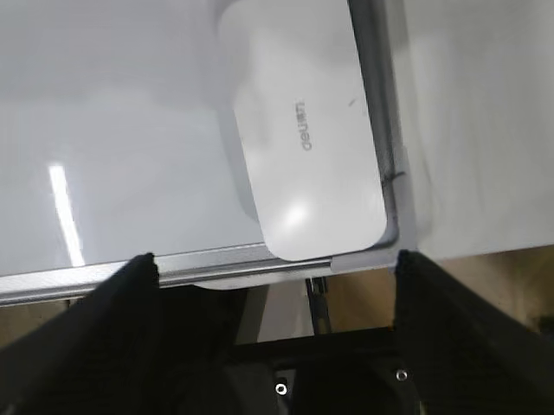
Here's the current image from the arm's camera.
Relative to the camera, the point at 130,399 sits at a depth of 4 inches.
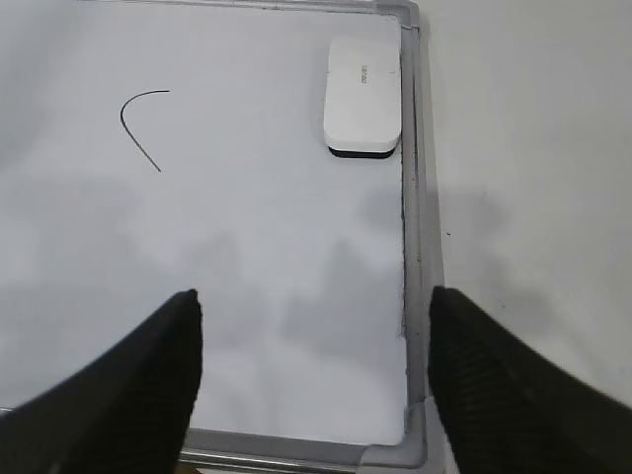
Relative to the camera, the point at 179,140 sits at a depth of 16 inches.
